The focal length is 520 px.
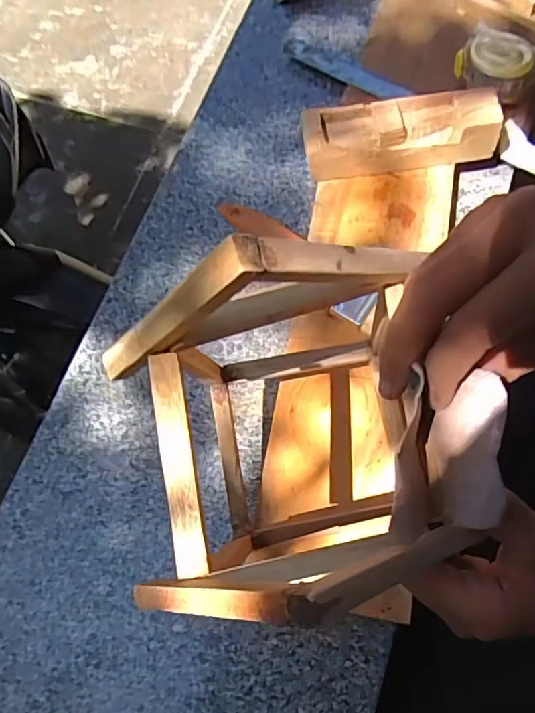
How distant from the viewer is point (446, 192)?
0.45m

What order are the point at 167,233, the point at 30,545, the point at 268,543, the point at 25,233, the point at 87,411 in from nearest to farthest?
1. the point at 268,543
2. the point at 30,545
3. the point at 87,411
4. the point at 167,233
5. the point at 25,233

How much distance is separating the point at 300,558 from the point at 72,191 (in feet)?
5.71

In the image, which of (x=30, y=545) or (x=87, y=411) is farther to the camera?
(x=87, y=411)

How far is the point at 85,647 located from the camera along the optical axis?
1.156 ft

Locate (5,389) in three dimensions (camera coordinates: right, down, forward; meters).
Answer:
(-0.446, 0.079, 1.039)

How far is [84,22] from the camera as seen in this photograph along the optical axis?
6.961 feet

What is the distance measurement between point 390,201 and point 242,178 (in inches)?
5.49

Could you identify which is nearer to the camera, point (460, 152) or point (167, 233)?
point (460, 152)

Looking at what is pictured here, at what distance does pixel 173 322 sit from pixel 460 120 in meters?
0.35

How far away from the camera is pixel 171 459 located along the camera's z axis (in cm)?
23.1

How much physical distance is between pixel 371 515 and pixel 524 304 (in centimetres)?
21.2

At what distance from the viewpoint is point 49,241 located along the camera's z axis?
66.10 inches

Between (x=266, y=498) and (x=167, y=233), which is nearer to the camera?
(x=266, y=498)

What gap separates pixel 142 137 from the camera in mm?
1840

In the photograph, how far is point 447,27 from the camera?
54.7 centimetres

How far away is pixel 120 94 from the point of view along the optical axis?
1950 millimetres

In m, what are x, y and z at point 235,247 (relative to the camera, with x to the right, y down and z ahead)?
(-0.007, -0.032, 0.178)

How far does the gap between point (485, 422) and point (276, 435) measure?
0.722ft

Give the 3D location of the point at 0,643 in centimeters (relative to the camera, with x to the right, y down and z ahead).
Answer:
(-17.5, 19.8, 36.3)

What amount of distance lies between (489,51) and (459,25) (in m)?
0.09

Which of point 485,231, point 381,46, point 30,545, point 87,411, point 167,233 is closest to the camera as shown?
point 485,231

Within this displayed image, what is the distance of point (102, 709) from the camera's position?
13.09 inches
